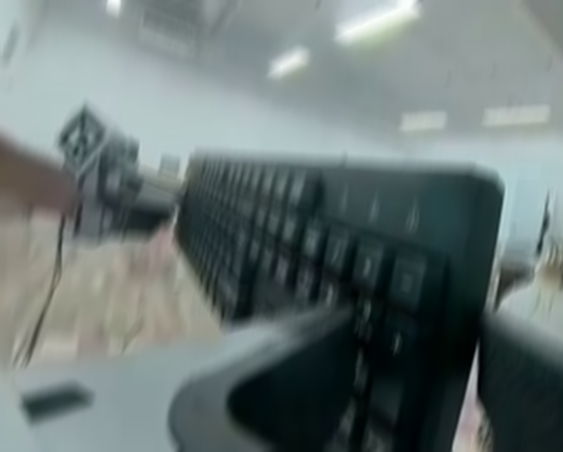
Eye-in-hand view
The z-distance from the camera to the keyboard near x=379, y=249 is 0.11 m.
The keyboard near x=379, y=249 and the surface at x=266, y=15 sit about 5.65 m from each other.
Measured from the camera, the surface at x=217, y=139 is 6.21 m away.
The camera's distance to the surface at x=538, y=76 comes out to 3.70 m.
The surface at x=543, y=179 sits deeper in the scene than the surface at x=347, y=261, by 4.19 m.
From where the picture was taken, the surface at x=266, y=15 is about 4.66 m away.
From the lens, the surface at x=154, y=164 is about 5.92 m away.
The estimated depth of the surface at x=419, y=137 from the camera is 6.42 m.
